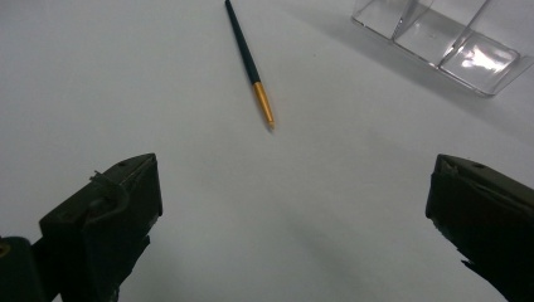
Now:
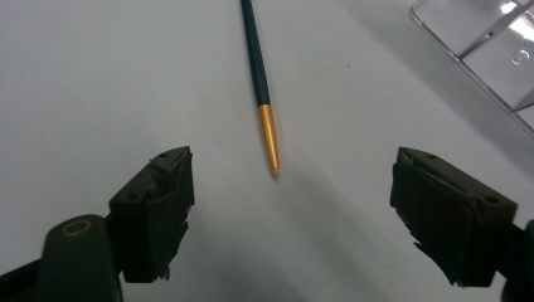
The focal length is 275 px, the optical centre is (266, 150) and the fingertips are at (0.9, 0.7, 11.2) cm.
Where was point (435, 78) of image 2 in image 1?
[378, 55]
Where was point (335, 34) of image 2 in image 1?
[301, 37]
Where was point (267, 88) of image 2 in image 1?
[256, 70]
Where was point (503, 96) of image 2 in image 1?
[428, 59]
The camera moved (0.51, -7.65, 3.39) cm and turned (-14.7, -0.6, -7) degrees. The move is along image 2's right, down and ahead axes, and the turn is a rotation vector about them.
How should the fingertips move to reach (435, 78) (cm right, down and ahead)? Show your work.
Match in image 1: (378, 55)
Lens distortion: small
Without the rotation = (378, 55) rotated by (14.7, 0.6, 7) degrees = (413, -17)
Disparity in y = -17 - 78 = -95 px
Pixels from centre = -17 - 150 = -167 px
Depth = (focal length * move down - pixels from centre * move ahead) / disparity = (275 * (-7.65) - (-167) * 3.39) / (-95) = (-2103.75 - (-566.13)) / (-95) = -1537.62 / (-95) = 16.2 cm
Right of the camera = (x - centre x) * depth / focal length = (435 - 266) * 16.2 / 275 = 10.0 cm
Down from the camera = (y - centre y) * depth / focal length = (78 - 150) * 16.2 / 275 = -4.2 cm
From the fingertips = (right, down, depth) - fingertips = (10.0, -4.2, 16.2) - (0.9, 0.7, 11.2) = (9.1, -4.9, 5.0) cm
Would closing now pinch that exact spot? no
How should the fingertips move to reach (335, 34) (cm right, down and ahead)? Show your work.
Match in image 1: (301, 37)
Lens distortion: small
Without the rotation = (301, 37) rotated by (14.7, 0.6, 7) degrees = (330, -51)
Disparity in y = -51 - 34 = -85 px
Pixels from centre = -51 - 150 = -201 px
Depth = (focal length * move down - pixels from centre * move ahead) / disparity = (275 * (-7.65) - (-201) * 3.39) / (-85) = (-2103.75 - (-681.39)) / (-85) = -1422.36 / (-85) = 16.7 cm
Right of the camera = (x - centre x) * depth / focal length = (335 - 266) * 16.7 / 275 = 4.2 cm
Down from the camera = (y - centre y) * depth / focal length = (34 - 150) * 16.7 / 275 = -7.0 cm
From the fingertips = (right, down, depth) - fingertips = (4.2, -7.0, 16.7) - (0.9, 0.7, 11.2) = (3.3, -7.7, 5.5) cm
Would closing now pinch that exact spot? no
